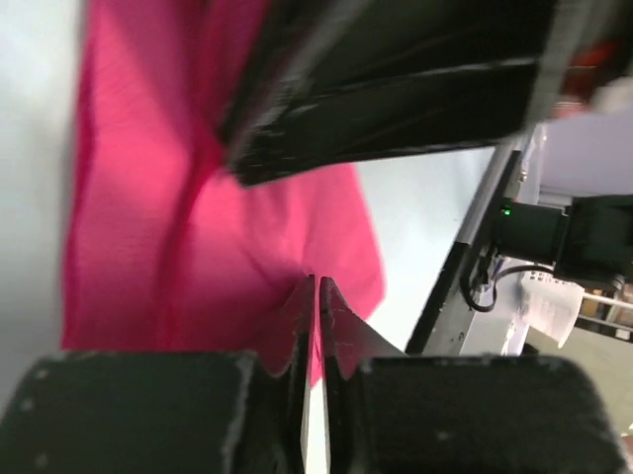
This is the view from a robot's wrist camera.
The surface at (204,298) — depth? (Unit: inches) 4.7
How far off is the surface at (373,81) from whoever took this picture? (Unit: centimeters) 8.9
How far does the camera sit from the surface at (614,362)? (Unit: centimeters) 343.9
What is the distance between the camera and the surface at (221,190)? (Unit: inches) 4.6
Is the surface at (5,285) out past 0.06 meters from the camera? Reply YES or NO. YES
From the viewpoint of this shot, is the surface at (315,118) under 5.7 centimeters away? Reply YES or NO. NO
